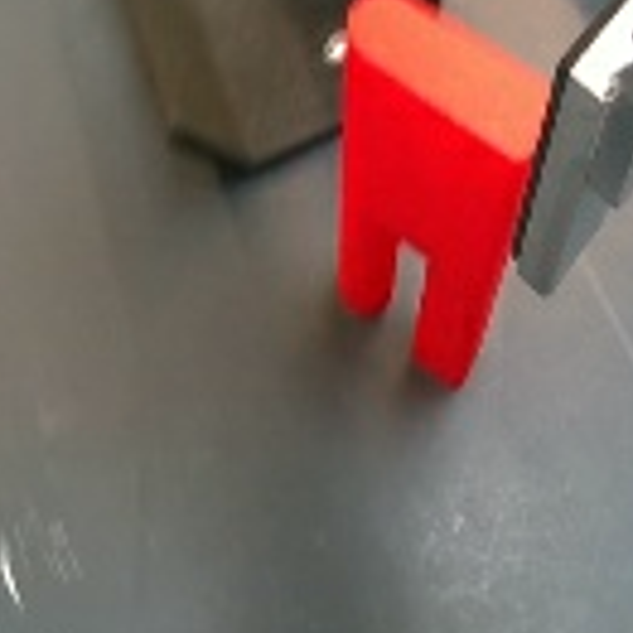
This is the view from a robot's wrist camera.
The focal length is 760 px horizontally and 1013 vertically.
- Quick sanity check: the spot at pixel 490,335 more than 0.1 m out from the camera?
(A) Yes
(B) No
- (A)
